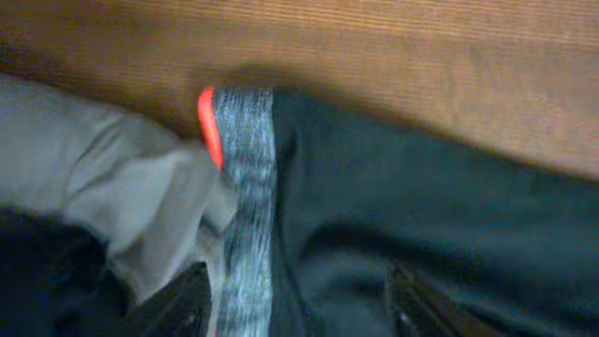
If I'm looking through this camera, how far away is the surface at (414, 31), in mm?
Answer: roughly 187 millimetres
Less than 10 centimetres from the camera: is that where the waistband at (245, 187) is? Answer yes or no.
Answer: no
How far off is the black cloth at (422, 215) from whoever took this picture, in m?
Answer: roughly 0.198 metres
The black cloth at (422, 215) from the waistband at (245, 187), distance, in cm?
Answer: roughly 11.6 centimetres
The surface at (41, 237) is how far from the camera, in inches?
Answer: roughly 6.6 inches
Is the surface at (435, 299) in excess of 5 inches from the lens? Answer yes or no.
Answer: no
